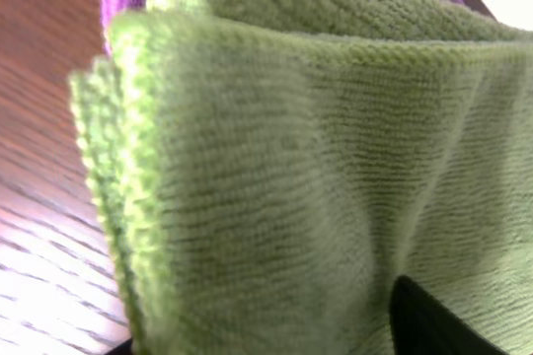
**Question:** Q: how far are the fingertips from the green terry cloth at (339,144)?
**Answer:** 4.6 cm

